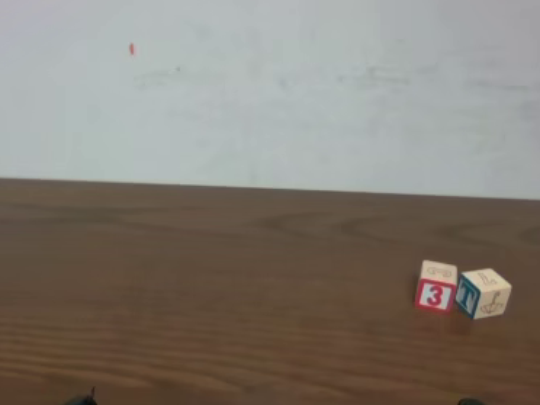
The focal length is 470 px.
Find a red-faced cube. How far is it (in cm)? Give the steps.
Position in the image: (439, 273)
Edges: (432, 310), (441, 263)
Size in the image = sqrt((441 - 432)^2 + (310 - 263)^2) = 48 px
Physical size ≈ 4.1 cm
Depth = focal length * physical size / size in the image = 470 * 4.1 / 48 = 40.1 cm
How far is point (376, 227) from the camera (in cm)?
53.1
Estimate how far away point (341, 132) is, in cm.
57.6
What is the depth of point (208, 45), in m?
0.53
